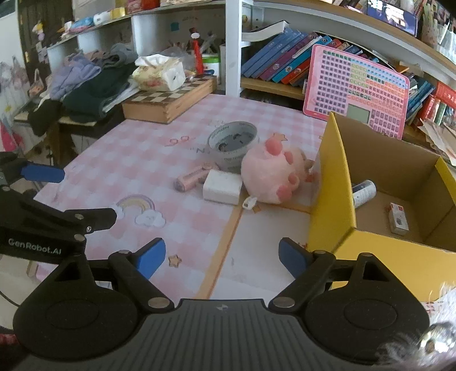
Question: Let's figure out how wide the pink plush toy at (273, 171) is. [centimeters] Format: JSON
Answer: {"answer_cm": 8.1}

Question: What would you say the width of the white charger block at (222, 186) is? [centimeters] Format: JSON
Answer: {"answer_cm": 5.1}

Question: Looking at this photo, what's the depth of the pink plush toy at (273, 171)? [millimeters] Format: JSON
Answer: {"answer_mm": 259}

